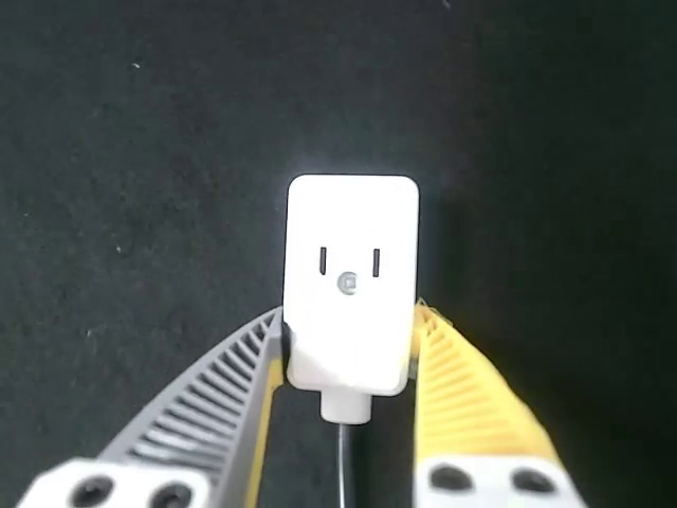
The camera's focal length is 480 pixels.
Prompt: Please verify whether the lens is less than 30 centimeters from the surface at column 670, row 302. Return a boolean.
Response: True

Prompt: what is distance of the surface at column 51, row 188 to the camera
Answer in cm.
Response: Around 15.5 centimeters.

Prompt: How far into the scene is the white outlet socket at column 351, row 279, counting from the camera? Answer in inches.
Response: Around 4.5 inches.

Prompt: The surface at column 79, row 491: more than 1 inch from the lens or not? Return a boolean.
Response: True

